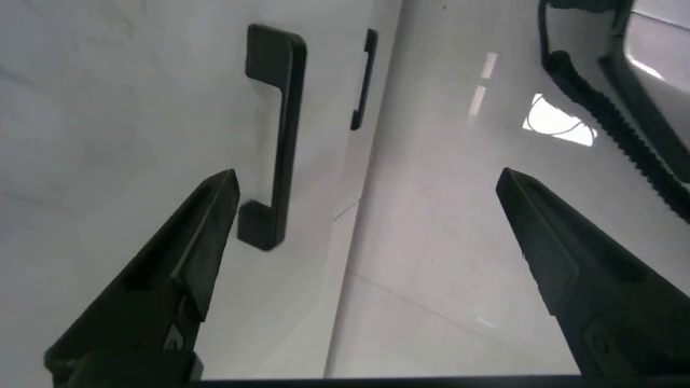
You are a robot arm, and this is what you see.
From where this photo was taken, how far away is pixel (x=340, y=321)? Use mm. 721 mm
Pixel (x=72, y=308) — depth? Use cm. 17.6 cm
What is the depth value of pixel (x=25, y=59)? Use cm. 12.7 cm
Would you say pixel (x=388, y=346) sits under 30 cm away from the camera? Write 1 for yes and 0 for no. 0
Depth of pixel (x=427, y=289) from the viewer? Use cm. 59.7 cm
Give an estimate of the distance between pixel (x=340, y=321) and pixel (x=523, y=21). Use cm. 60.4 cm
